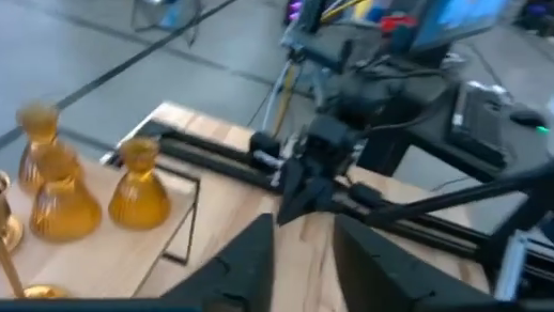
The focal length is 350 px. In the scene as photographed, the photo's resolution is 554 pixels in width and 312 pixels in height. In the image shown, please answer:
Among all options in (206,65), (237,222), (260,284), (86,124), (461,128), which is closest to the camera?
(260,284)

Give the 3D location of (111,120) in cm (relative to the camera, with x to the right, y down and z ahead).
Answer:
(-100.7, -21.7, 209.9)

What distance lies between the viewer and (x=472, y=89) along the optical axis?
3.633 feet

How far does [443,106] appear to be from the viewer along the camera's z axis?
1005mm

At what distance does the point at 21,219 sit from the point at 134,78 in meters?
2.379

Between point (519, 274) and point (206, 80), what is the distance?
2490 mm

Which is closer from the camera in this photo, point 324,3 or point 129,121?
point 324,3

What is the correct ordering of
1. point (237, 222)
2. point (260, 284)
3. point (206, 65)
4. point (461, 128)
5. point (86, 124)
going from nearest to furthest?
1. point (260, 284)
2. point (237, 222)
3. point (461, 128)
4. point (86, 124)
5. point (206, 65)

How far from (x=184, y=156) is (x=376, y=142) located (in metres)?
0.531

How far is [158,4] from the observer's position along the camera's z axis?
3130mm

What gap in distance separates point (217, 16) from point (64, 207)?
3.928 meters

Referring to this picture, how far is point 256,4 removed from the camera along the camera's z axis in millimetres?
4566

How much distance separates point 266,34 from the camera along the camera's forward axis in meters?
3.809

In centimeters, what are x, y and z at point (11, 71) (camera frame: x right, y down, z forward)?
(-173.3, -55.3, 223.7)

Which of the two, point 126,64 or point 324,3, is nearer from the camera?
point 324,3

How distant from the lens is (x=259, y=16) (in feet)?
13.928

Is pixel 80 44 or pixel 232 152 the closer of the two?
pixel 232 152

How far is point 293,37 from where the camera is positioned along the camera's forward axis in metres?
1.045

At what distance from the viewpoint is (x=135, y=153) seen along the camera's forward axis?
0.352m

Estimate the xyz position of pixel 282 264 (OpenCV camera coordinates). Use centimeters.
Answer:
(0.9, 18.0, 56.8)

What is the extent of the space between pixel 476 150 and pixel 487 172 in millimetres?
68

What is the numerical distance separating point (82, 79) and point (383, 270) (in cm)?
270.8

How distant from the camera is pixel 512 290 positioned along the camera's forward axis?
0.593 m
